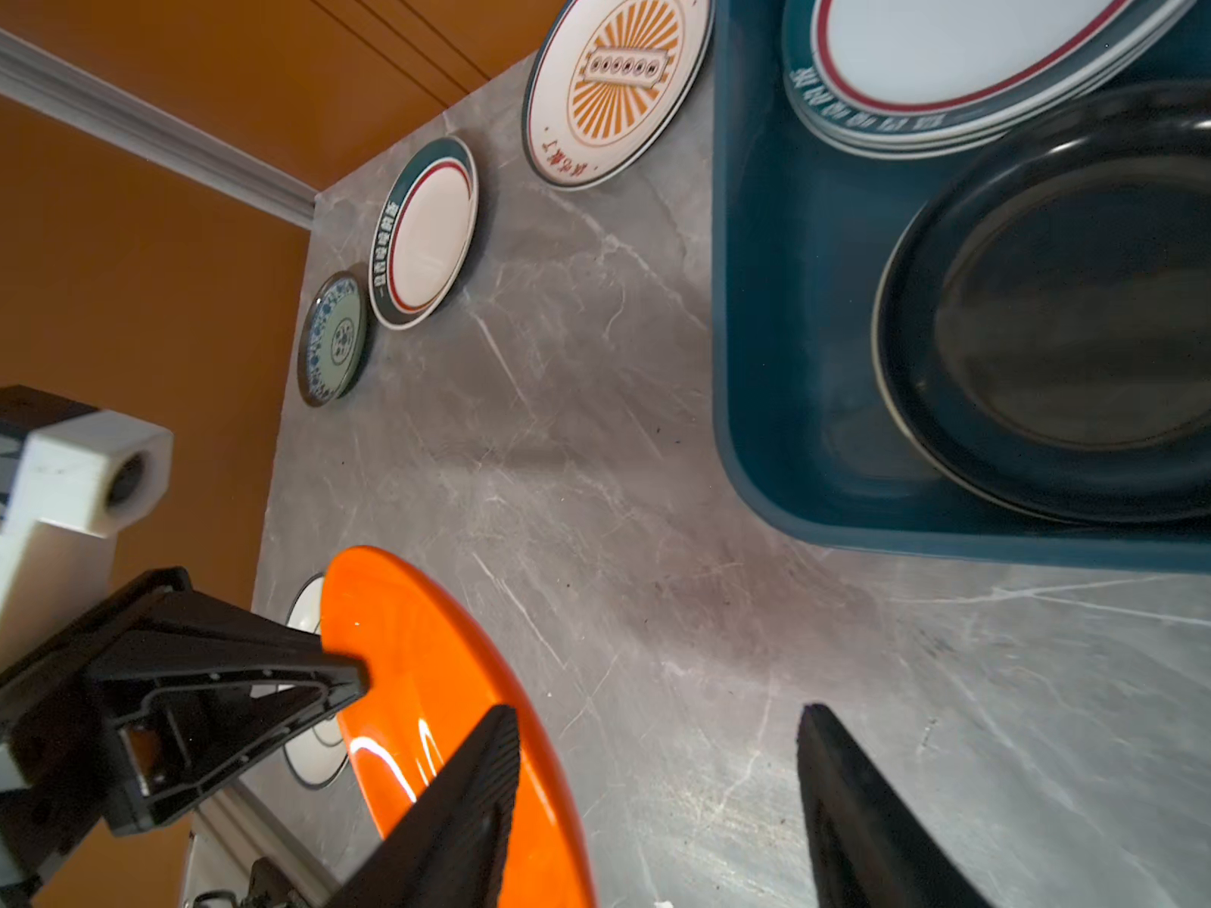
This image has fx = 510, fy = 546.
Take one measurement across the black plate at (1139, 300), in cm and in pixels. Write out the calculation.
Actual size ≈ 14.5 cm
Edges: (1136, 86), (1136, 522)
Apparent size = 522 - 86 = 436 px
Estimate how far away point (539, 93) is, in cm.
42.7
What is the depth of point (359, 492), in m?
0.528
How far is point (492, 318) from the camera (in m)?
0.441
